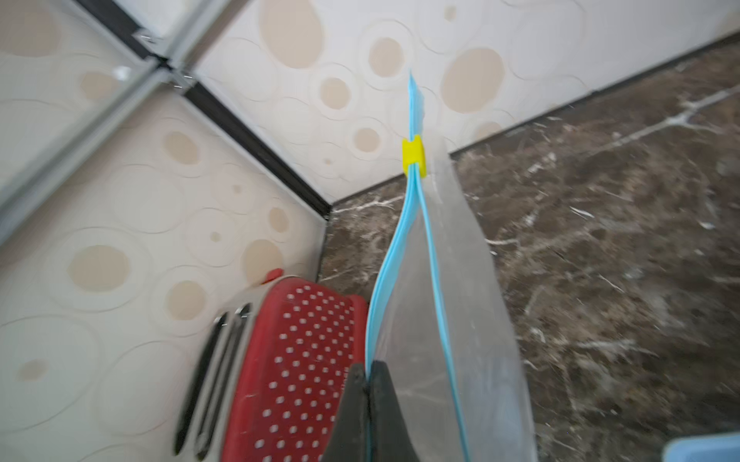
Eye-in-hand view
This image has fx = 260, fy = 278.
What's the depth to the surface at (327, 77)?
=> 47.2 centimetres
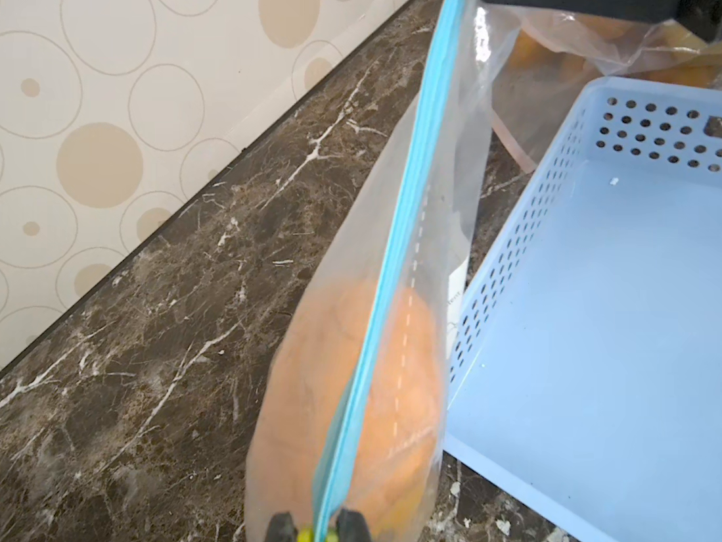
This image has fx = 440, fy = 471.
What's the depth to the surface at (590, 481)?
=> 33.4 centimetres
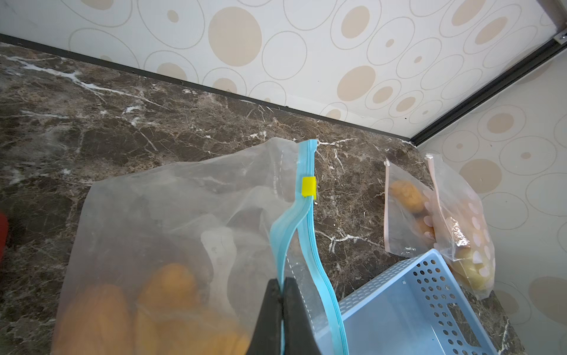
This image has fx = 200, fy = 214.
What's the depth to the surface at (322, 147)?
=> 51.5 centimetres
